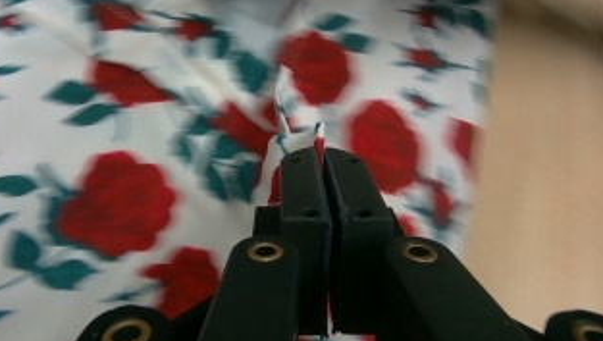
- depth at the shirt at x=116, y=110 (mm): 134
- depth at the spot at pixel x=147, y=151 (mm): 133
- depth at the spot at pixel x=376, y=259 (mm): 77
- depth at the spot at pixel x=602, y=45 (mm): 242
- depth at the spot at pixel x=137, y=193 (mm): 128
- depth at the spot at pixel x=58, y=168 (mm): 122
